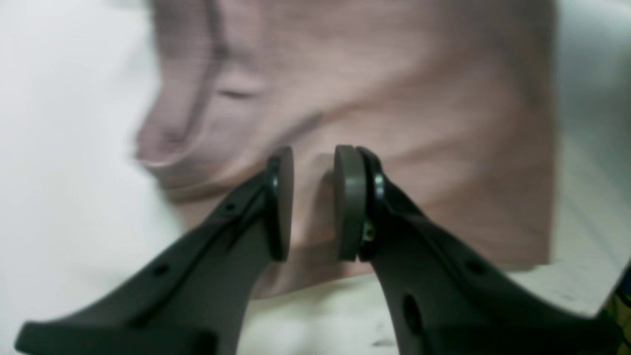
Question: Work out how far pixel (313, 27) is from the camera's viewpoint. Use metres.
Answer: 0.159 m

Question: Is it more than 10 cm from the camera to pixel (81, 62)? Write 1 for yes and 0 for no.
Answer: 1

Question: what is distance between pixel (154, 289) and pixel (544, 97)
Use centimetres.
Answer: 19.4 cm

